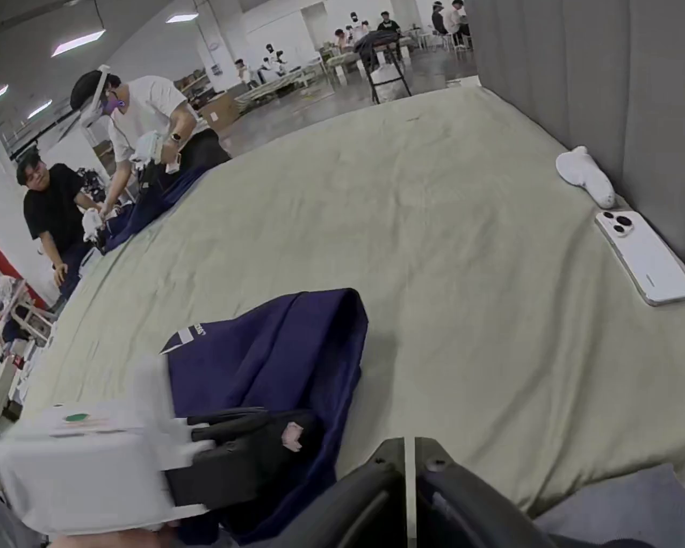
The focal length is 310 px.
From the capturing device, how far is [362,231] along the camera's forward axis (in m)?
0.450

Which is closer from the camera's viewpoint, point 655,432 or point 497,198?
point 655,432

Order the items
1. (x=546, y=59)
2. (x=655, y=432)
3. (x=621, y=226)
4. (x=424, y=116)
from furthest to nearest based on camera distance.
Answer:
(x=424, y=116) > (x=546, y=59) > (x=621, y=226) > (x=655, y=432)

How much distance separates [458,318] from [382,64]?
3.156m

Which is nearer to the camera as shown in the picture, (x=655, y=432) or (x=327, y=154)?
(x=655, y=432)

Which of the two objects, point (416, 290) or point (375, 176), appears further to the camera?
point (375, 176)

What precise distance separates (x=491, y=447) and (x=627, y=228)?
1.027ft

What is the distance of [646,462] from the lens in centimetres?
11.7

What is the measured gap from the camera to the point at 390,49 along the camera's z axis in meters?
2.448

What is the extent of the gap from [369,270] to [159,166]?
160.1cm

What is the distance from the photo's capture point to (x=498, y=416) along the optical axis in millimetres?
205

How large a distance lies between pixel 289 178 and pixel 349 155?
0.153 m

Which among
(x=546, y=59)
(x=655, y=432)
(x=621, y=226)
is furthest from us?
(x=546, y=59)

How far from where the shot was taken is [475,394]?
0.746ft

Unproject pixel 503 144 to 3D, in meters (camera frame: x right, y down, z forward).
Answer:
(0.296, -0.263, 0.506)

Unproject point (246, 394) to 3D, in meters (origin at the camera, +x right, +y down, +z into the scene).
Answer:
(-0.094, 0.109, 0.266)

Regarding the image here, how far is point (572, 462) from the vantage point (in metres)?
0.152

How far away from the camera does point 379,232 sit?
43.4cm

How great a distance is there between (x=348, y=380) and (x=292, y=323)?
0.076 metres

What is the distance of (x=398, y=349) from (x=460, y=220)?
0.678ft

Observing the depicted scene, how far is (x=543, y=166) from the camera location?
1.360 ft

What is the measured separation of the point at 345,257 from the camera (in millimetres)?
424

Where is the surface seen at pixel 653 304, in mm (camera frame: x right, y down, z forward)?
(304, 21, 191)
